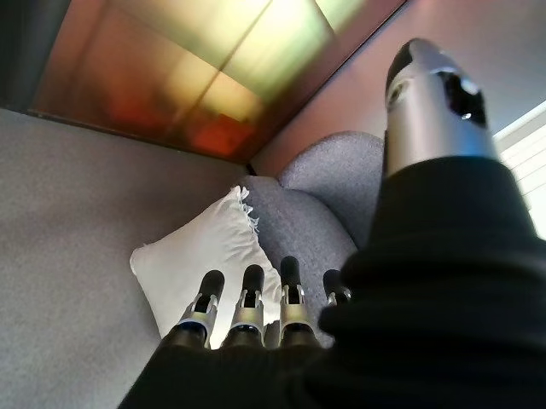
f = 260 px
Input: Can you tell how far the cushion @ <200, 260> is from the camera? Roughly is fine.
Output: The camera is 67 cm from the cushion @ <200, 260>.
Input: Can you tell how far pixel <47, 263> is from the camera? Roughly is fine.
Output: The camera is 65 cm from pixel <47, 263>.
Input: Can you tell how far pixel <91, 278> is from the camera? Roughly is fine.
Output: The camera is 70 cm from pixel <91, 278>.
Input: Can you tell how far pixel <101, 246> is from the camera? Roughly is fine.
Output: The camera is 77 cm from pixel <101, 246>.
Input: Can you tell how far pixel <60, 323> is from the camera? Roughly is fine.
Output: The camera is 60 cm from pixel <60, 323>.
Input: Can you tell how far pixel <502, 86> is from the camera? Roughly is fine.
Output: The camera is 107 cm from pixel <502, 86>.
